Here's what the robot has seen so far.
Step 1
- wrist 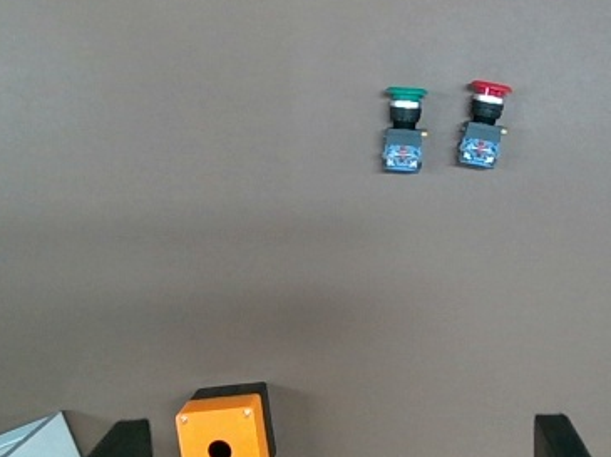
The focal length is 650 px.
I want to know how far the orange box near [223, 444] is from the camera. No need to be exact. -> ~0.62 m.
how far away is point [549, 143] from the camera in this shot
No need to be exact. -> ~0.59 m.
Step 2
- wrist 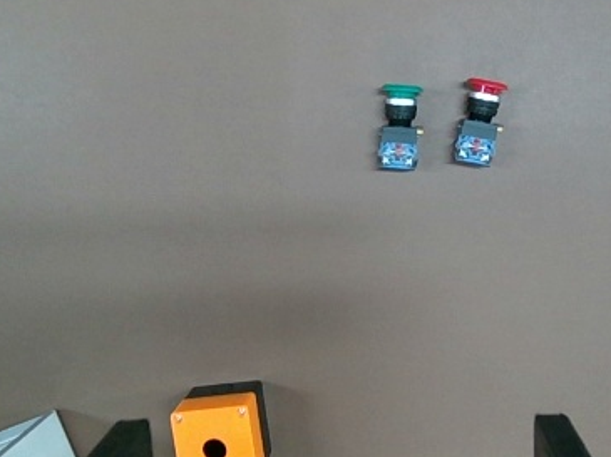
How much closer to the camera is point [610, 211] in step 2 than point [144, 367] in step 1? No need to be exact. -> 0.10 m.
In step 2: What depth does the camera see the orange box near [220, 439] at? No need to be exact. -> ~0.61 m.
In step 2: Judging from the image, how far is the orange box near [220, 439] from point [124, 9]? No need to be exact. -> ~0.41 m.
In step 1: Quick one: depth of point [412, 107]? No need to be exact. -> ~0.58 m.
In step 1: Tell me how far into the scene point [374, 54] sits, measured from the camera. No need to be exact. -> ~0.60 m.
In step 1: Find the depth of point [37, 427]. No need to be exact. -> ~0.67 m.
